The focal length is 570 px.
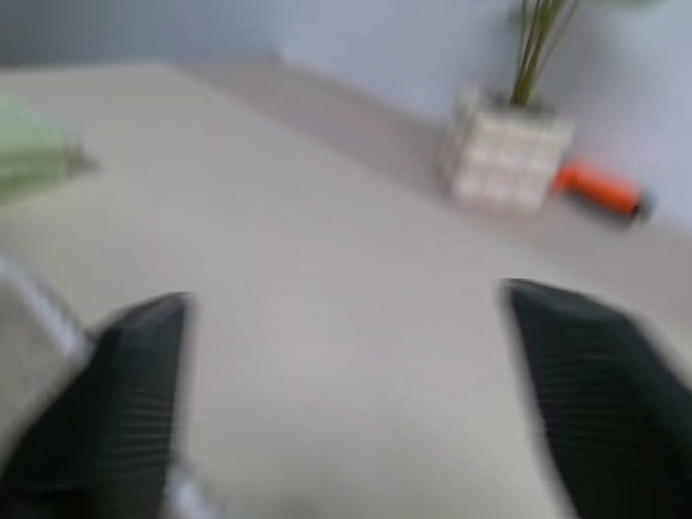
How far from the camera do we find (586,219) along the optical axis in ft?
1.768

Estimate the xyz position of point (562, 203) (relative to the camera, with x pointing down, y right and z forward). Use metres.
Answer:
(-0.052, 0.202, 0.561)

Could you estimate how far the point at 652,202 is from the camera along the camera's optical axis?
21.97 inches

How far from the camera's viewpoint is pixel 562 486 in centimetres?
8.5

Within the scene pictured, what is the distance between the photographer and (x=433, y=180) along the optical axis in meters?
0.545

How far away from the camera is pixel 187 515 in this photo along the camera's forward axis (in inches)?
7.68

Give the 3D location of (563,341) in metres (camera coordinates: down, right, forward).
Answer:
(0.012, 0.031, 0.085)

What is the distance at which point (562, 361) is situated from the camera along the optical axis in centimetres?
8.4

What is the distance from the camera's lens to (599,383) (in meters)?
0.076

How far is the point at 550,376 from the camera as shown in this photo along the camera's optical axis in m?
0.087

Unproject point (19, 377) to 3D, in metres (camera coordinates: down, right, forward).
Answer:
(0.051, -0.140, 0.233)

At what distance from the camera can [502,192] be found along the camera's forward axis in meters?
0.514
